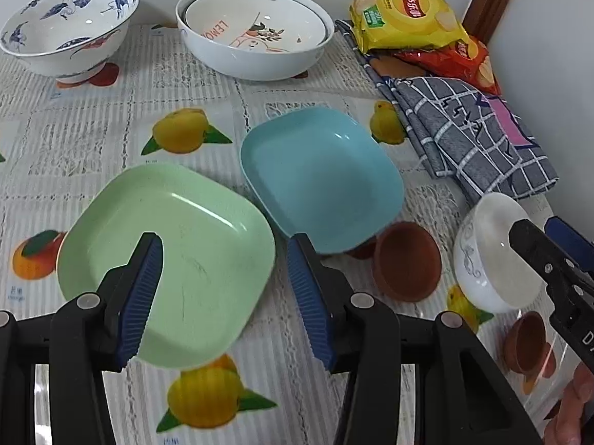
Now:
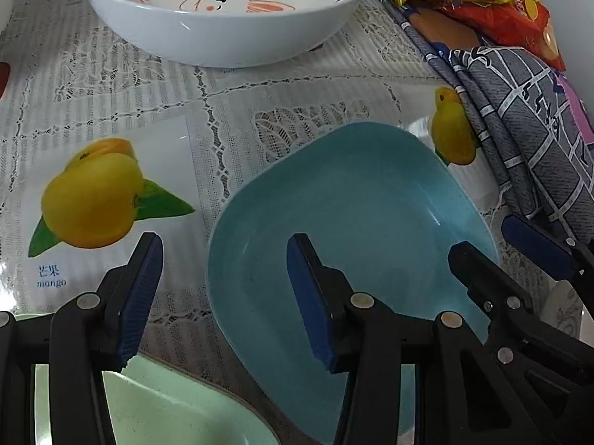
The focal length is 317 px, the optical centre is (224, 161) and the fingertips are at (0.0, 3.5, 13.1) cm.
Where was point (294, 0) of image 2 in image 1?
[293, 48]
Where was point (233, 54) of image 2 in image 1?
[256, 73]
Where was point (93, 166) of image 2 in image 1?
[182, 117]
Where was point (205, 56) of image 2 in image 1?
[242, 73]
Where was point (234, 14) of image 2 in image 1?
[259, 52]
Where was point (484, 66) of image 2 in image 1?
[407, 86]
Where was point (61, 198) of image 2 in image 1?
[164, 129]
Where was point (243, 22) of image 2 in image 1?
[263, 55]
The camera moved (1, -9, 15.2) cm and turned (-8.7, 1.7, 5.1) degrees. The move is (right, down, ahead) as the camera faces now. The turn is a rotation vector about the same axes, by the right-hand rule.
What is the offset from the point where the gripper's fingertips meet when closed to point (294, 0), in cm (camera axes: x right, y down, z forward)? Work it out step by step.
Match in image 1: (293, 48)
Lens distortion: too large to triangulate
Estimated depth ≈ 22.2 cm
Right of the camera ≈ 5.5 cm
Down from the camera ≈ -12.7 cm
From the fingertips = (right, down, depth) - fingertips = (5.5, -12.7, 22.2) - (0.0, 3.5, 13.1) = (5.5, -16.2, 9.1) cm
Between the fingers? no
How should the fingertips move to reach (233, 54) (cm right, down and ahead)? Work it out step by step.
Match in image 1: (256, 73)
Lens distortion: small
Corrected for the turn = (256, 73) rotated by (8.7, -1.7, -5.1) degrees = (237, 16)
Shift in y = 16 - 54 = -38 px
Pixels from centre = 16 - 161 = -145 px
Depth = (focal length * move down - pixels from centre * move ahead) / shift = (317 * (-9) - (-145) * 15.2) / (-38) = (-2853 - (-2204)) / (-38) = -649 / (-38) = 17.1 cm
Right of the camera ≈ 0.5 cm
Down from the camera ≈ -6.0 cm
From the fingertips = (right, down, depth) - fingertips = (0.5, -6.0, 17.1) - (0.0, 3.5, 13.1) = (0.5, -9.5, 4.0) cm
Between the fingers? no
